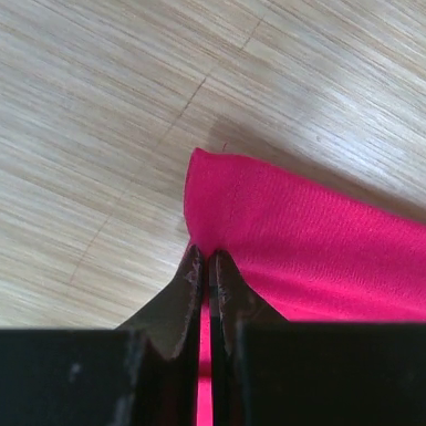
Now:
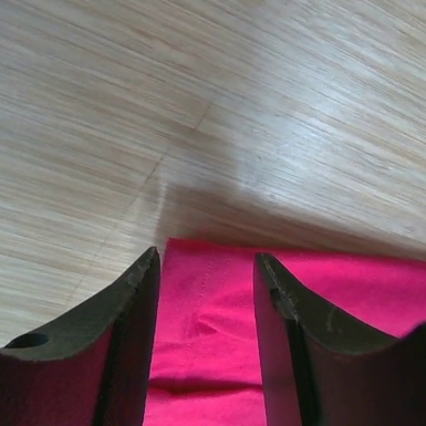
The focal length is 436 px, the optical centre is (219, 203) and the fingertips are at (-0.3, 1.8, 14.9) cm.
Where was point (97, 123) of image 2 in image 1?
[142, 32]
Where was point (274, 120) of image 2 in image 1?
[327, 45]
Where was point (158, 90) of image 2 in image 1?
out of view
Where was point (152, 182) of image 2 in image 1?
[191, 108]
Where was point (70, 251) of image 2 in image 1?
[97, 185]
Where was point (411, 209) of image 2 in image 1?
out of view
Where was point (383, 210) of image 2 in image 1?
out of view
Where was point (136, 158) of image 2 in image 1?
[177, 78]
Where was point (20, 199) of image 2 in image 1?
[53, 116]
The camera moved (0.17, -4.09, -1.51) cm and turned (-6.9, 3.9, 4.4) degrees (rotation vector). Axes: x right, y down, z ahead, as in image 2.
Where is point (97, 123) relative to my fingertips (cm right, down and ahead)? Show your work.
Same point in image 1: (142, 32)
Lens distortion: small
With the camera's turn undone = (142, 32) rotated by (6.9, -3.9, -4.4) degrees = (90, -27)
Disparity in y = -27 - 123 = -150 px
Pixels from centre = -27 - 203 = -230 px
Depth = (focal length * move down - pixels from centre * move ahead) / disparity = (436 * (-4.09) - (-230) * (-1.51)) / (-150) = (-1783.24 - 347.3) / (-150) = -2130.54 / (-150) = 14.2 cm
Right of the camera = (x - centre x) * depth / focal length = (97 - 219) * 14.2 / 436 = -4.0 cm
Down from the camera = (y - centre y) * depth / focal length = (123 - 203) * 14.2 / 436 = -2.6 cm
Offset = (right, down, depth) - fingertips = (-4.0, -2.6, 14.2) - (-0.3, 1.8, 14.9) = (-3.7, -4.4, -0.7) cm
Between the fingers? no
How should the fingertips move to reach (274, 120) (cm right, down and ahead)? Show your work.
Same point in image 1: (327, 45)
Lens distortion: small
With the camera's turn undone = (327, 45) rotated by (6.9, -3.9, -4.4) degrees = (286, -22)
Disparity in y = -22 - 120 = -142 px
Pixels from centre = -22 - 203 = -225 px
Depth = (focal length * move down - pixels from centre * move ahead) / disparity = (436 * (-4.09) - (-225) * (-1.51)) / (-142) = (-1783.24 - 339.75) / (-142) = -2122.99 / (-142) = 15.0 cm
Right of the camera = (x - centre x) * depth / focal length = (274 - 219) * 15.0 / 436 = 1.9 cm
Down from the camera = (y - centre y) * depth / focal length = (120 - 203) * 15.0 / 436 = -2.9 cm
Offset = (right, down, depth) - fingertips = (1.9, -2.9, 15.0) - (-0.3, 1.8, 14.9) = (2.2, -4.7, 0.1) cm
Between the fingers? no
